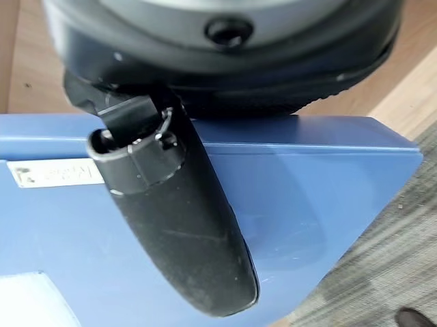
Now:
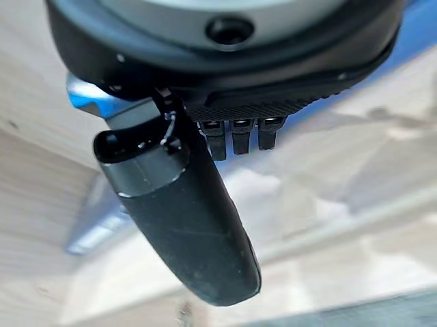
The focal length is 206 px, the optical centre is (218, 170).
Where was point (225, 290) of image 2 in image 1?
on the gripper
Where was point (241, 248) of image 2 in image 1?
on the gripper
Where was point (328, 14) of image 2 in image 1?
on the gripper
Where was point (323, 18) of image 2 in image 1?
on the gripper
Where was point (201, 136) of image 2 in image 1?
on the gripper
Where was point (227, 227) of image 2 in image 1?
on the gripper
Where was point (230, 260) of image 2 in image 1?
on the gripper
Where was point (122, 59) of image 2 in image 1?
on the gripper
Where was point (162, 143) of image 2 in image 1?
moved
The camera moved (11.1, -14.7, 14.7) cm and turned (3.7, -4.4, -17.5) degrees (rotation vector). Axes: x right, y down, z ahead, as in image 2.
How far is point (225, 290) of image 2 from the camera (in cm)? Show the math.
Same point in image 1: it moves with the camera, so can't triangulate
Depth by eye ~ 8.4 cm
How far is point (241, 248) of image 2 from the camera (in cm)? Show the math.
Same point in image 1: it moves with the camera, so can't triangulate
Depth by eye ~ 8.2 cm
